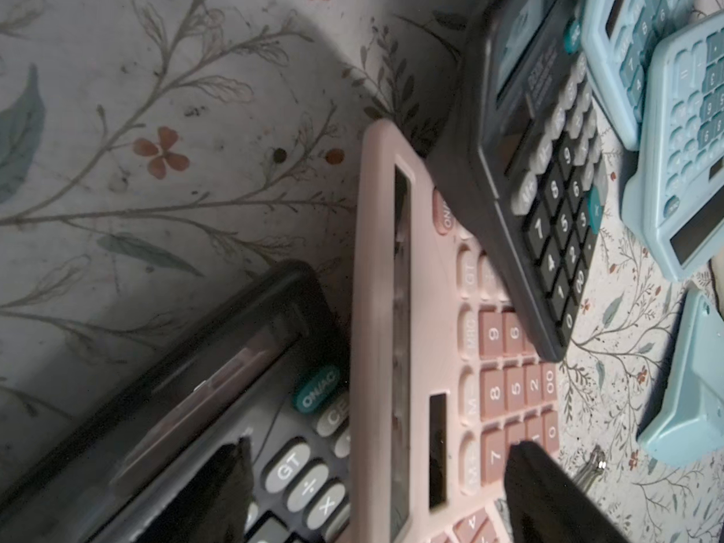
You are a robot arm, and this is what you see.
<question>If a zoomed-in crop is centered on the black calculator at x=292, y=495 and I want it on the pink calculator at x=419, y=362 instead, which way do I slide the crop, right or left?</question>
<answer>right</answer>
<question>If the pink calculator at x=419, y=362 were mistakenly moved to exactly where the black calculator at x=292, y=495 is, would it shift to the right or left?</question>
<answer>left</answer>
